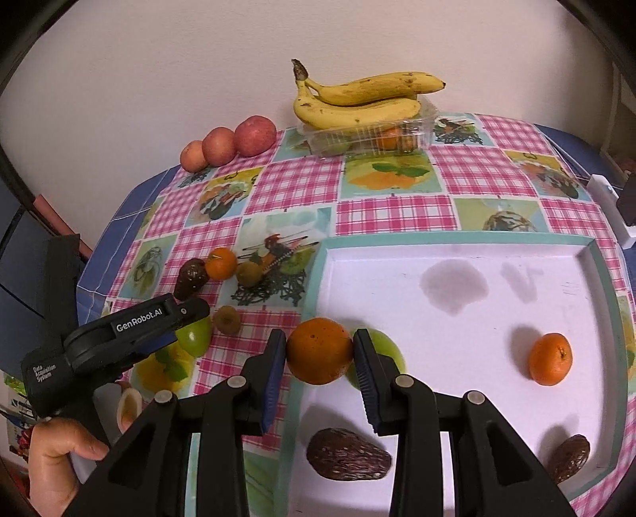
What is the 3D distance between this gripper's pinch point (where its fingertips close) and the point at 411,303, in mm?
94

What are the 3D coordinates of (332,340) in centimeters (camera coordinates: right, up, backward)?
(0.7, -3.2, -11.3)

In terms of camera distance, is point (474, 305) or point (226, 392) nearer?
point (226, 392)

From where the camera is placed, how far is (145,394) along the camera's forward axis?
20.6 centimetres

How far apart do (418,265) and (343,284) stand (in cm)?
6.8

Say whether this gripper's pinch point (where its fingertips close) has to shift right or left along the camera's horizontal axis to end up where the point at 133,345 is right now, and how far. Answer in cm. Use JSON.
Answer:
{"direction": "left", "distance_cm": 10.7}

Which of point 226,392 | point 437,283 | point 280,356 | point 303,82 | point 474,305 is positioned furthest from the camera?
point 303,82

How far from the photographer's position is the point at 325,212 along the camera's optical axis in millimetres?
260

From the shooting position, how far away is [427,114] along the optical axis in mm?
241

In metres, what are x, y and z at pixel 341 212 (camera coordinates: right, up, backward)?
(0.026, 0.065, -0.254)

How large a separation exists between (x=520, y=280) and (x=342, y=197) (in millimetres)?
205

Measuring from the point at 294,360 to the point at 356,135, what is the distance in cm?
27.1

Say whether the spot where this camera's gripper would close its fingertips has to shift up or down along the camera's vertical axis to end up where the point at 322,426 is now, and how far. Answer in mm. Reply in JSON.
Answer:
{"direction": "down", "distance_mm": 75}

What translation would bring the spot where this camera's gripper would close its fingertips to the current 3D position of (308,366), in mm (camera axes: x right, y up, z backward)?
(-5, -8, 19)

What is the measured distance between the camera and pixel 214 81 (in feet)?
1.130

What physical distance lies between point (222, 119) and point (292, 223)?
1.191ft

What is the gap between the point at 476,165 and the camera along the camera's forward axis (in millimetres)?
236

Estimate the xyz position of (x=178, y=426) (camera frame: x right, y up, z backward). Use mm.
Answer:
(-44, -48, -57)

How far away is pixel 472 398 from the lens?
0.062m

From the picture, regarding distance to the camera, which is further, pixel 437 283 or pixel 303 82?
pixel 303 82

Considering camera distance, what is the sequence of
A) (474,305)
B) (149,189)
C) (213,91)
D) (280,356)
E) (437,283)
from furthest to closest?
(149,189) > (213,91) > (437,283) > (474,305) > (280,356)

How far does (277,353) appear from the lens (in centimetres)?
9.6

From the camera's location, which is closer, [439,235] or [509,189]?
[439,235]

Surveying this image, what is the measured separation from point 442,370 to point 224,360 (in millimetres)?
186

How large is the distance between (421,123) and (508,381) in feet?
0.936

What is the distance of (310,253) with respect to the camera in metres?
0.242

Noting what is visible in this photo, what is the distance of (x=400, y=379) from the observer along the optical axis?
76 mm
